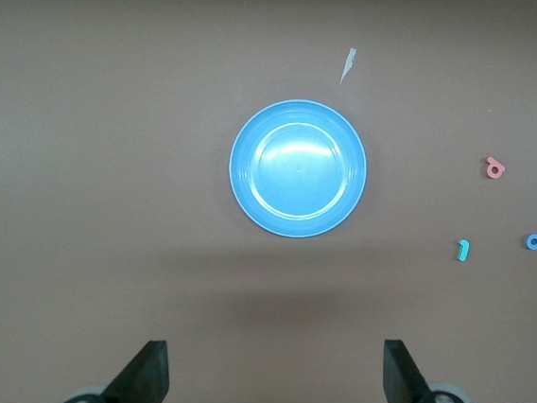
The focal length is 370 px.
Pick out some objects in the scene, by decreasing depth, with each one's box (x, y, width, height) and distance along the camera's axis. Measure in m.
1. blue letter: [458, 239, 12, 23]; 0.566 m
2. pink letter: [487, 157, 19, 22]; 0.562 m
3. blue plate: [229, 99, 138, 138]; 0.547 m

